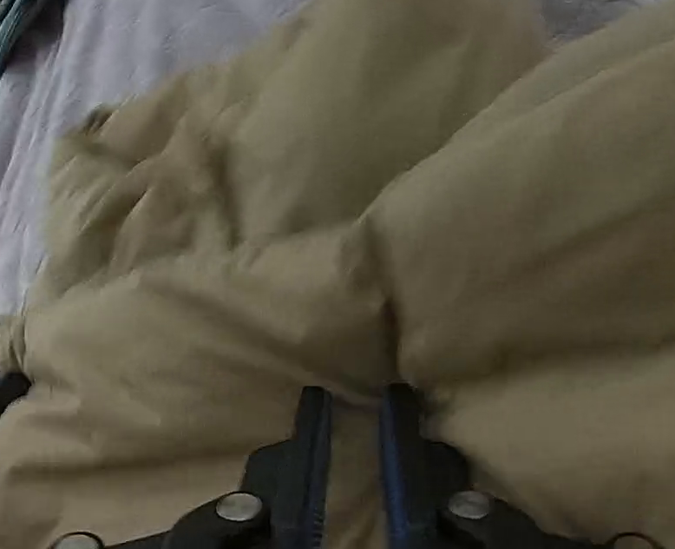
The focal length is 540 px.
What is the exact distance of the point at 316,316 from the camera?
11.3cm

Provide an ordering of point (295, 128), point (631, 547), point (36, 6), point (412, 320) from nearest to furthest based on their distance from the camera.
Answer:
point (631, 547) < point (412, 320) < point (295, 128) < point (36, 6)

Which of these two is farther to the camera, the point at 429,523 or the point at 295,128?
the point at 295,128

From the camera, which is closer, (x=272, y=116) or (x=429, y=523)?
(x=429, y=523)

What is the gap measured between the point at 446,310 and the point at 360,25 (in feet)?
0.244

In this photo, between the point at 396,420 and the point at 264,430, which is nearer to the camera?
the point at 396,420

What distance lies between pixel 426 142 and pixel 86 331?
117 millimetres

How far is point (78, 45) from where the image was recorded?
1.563 feet

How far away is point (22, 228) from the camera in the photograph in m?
0.424

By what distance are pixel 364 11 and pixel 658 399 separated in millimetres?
109

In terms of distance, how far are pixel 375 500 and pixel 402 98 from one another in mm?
91

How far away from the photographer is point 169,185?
0.589ft

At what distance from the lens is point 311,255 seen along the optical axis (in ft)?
0.393

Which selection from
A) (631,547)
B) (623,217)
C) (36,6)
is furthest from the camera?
(36,6)

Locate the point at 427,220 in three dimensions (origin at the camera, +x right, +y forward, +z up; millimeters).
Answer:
(17, 102, 10)

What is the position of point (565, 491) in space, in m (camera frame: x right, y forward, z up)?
(0.038, 0.079, -0.037)

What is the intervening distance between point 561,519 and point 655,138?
0.069 meters

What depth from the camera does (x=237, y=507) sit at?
0.074 metres

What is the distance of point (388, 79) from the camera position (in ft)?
0.403

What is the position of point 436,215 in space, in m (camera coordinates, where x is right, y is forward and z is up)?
(0.019, 0.101, 0.011)

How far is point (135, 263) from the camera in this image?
0.180 m

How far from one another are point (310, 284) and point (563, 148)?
5.9cm

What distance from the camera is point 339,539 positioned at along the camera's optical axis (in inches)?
3.98
